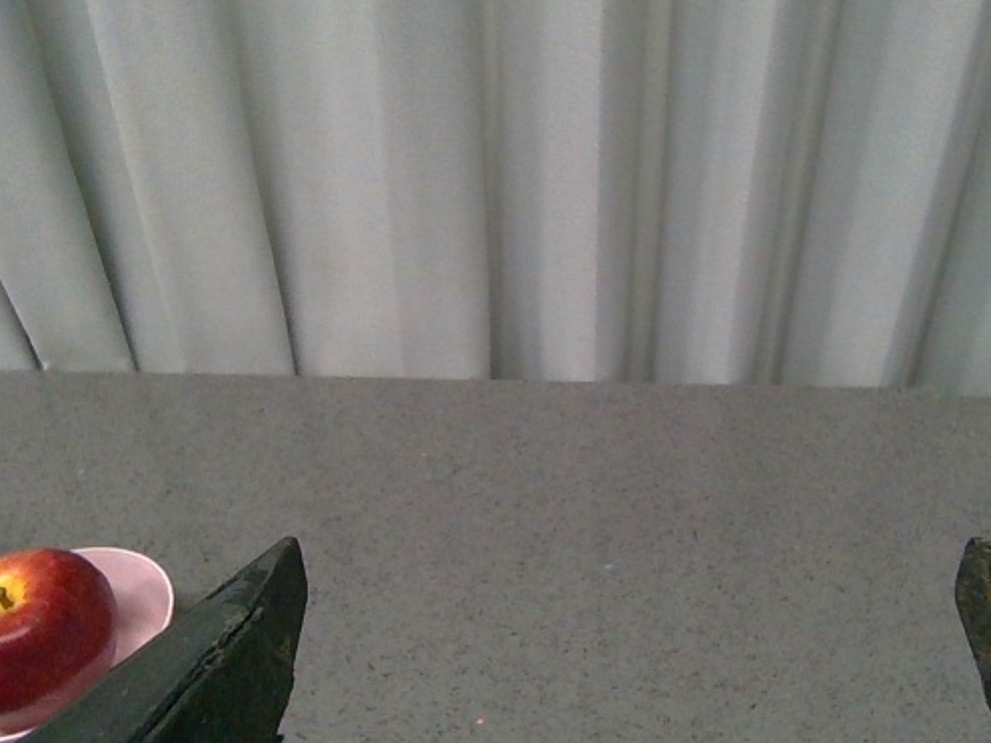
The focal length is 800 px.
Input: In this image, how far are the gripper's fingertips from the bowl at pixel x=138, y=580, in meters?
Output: The bowl at pixel x=138, y=580 sits 0.42 m from the gripper's fingertips.
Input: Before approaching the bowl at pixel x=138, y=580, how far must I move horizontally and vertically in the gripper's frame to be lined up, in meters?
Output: To line the gripper up with the bowl at pixel x=138, y=580 in its own frame, it should move 0.24 m left and 0.25 m down.
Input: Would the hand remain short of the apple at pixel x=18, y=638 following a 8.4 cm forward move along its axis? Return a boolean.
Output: true
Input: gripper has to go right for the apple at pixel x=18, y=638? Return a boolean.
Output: false
